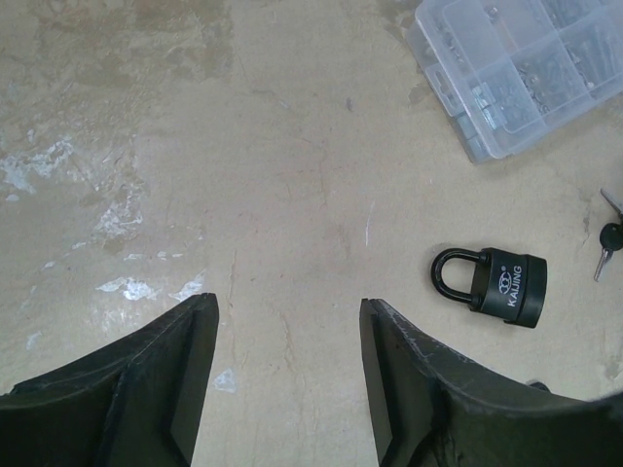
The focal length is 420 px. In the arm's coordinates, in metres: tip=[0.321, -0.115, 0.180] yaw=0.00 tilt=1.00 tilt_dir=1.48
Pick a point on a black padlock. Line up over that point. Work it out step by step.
Black padlock: pixel (508, 289)
Where the gripper would land: (263, 302)
Offset right in the image ≈ 0.186 m
Offset up in the image ≈ 0.011 m
Image right, in the arm's axes = (cos(yaw), sin(yaw)) = (cos(0.00), sin(0.00)) = (1.000, 0.000)
Image up, in the arm's axes = (-sin(yaw), cos(yaw)) = (0.000, 1.000)
Move = offset right * image right + offset up * image up = 0.186 * (1.000, 0.000) + 0.011 * (0.000, 1.000) = (0.186, 0.011) m
Goal = tip + move = (0.321, -0.115) + (0.186, 0.011) = (0.507, -0.104) m
Length of the move = sqrt(0.186^2 + 0.011^2) = 0.186 m
Lined up to begin with (within 0.02 m)? 0.186 >= 0.02, so no
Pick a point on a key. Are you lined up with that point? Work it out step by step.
Key: pixel (611, 238)
Where the gripper would land: (263, 302)
Offset right in the image ≈ 0.307 m
Offset up in the image ≈ 0.057 m
Image right, in the arm's axes = (cos(yaw), sin(yaw)) = (cos(0.00), sin(0.00)) = (1.000, 0.000)
Image up, in the arm's axes = (-sin(yaw), cos(yaw)) = (0.000, 1.000)
Move = offset right * image right + offset up * image up = 0.307 * (1.000, 0.000) + 0.057 * (0.000, 1.000) = (0.307, 0.057) m
Goal = tip + move = (0.321, -0.115) + (0.307, 0.057) = (0.628, -0.058) m
Length of the move = sqrt(0.307^2 + 0.057^2) = 0.312 m
Lined up (within 0.02 m)? 0.312 >= 0.02, so no
